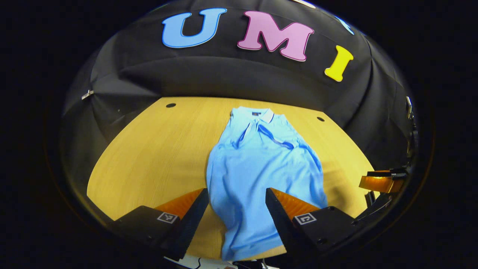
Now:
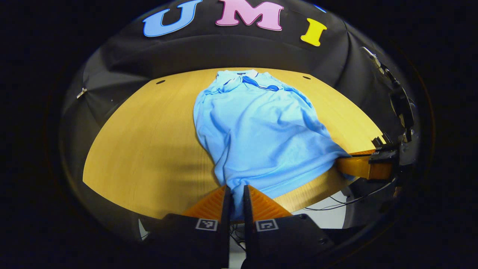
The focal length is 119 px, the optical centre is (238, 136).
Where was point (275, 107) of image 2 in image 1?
[287, 173]
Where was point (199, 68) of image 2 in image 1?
[213, 95]
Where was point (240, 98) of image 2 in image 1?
[254, 159]
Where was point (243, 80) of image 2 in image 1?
[259, 129]
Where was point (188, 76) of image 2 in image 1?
[200, 104]
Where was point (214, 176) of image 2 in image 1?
[223, 237]
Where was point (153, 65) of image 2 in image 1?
[164, 82]
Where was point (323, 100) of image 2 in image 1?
[332, 154]
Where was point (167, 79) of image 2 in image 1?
[177, 102]
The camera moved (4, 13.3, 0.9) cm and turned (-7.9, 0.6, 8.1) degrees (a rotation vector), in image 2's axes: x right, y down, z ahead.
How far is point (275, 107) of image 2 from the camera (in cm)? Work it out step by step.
In image 1: (287, 173)
Lens distortion: too large to triangulate
Depth by eye ≈ 27.5 cm
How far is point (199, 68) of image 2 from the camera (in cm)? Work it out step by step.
In image 1: (213, 95)
Lens distortion: too large to triangulate
Depth by eye ≈ 56.7 cm
